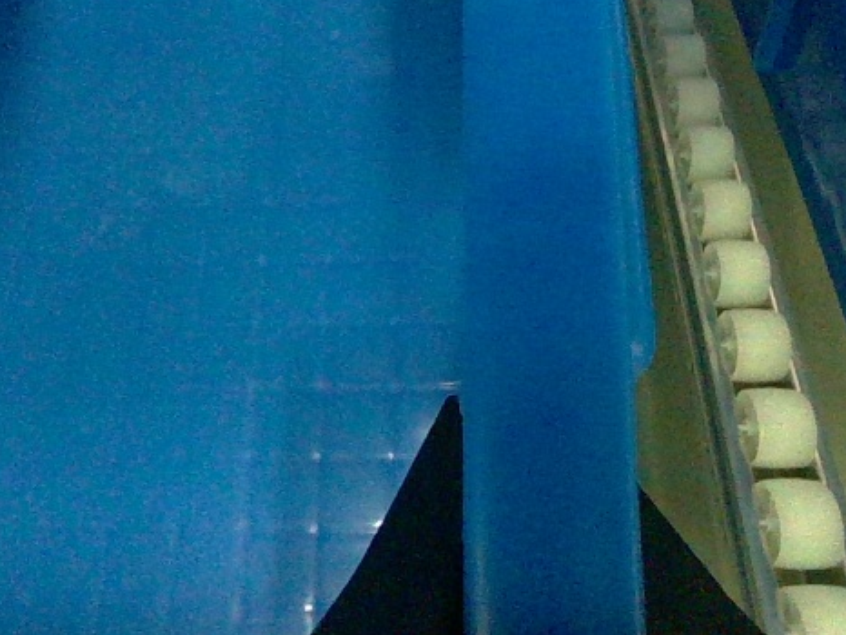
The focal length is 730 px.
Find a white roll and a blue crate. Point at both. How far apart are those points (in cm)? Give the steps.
White roll: pixel (776, 418), depth: about 27.5 cm
Blue crate: pixel (175, 200), depth: about 25.8 cm
Difference across the image: about 23.6 cm
Depth difference = 27.5 - 25.8 = 1.7 cm
Total distance = sqrt(difference across the image^2 + depth difference^2) = sqrt(23.6^2 + 1.7^2) = 23.7 cm
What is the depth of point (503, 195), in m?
0.070
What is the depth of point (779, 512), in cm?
25.4
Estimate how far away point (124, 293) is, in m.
0.247
